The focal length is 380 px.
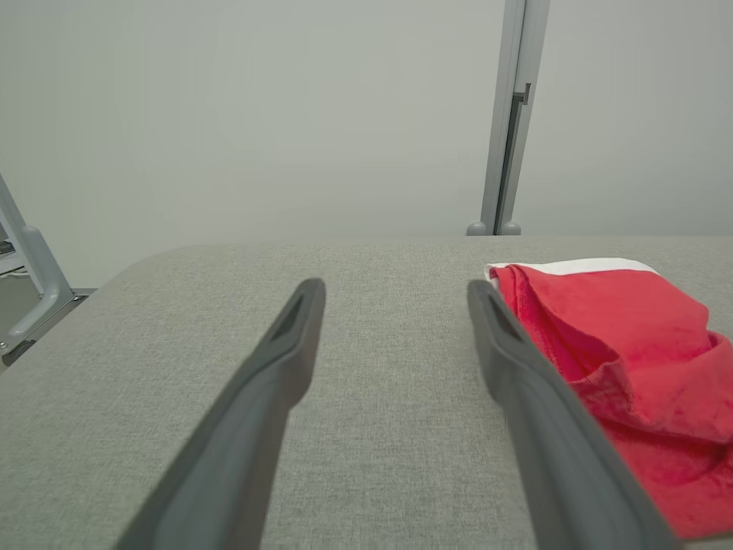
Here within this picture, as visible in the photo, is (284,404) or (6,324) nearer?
(284,404)

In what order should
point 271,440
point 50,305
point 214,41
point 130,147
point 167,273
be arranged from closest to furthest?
point 271,440 → point 167,273 → point 214,41 → point 130,147 → point 50,305

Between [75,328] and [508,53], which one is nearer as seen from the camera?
[75,328]

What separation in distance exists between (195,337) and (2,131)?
0.778m

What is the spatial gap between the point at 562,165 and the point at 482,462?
632mm

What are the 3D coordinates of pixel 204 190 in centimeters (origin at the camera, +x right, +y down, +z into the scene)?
(-32.3, -16.9, 78.0)

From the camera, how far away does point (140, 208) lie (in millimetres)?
820

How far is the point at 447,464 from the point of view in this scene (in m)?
0.210

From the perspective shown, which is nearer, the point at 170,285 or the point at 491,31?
the point at 170,285

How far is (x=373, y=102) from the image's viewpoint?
647 millimetres

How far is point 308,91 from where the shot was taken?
650mm

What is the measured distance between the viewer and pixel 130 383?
29.2cm

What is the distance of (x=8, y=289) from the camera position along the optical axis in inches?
43.82

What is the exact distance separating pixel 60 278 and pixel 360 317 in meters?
0.953

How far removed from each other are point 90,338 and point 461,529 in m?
0.338

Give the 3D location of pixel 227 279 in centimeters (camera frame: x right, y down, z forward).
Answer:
(-14.3, 0.5, 40.4)

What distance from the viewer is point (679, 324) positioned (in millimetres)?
208

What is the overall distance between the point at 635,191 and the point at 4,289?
160.5 centimetres

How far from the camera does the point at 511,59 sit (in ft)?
1.916

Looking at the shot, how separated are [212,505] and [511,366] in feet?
0.183

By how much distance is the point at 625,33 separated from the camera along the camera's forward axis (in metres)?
0.537

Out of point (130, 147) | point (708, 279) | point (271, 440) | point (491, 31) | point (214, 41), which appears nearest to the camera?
point (271, 440)

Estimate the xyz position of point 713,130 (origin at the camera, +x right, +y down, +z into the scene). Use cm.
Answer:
(62.3, -26.1, 59.2)
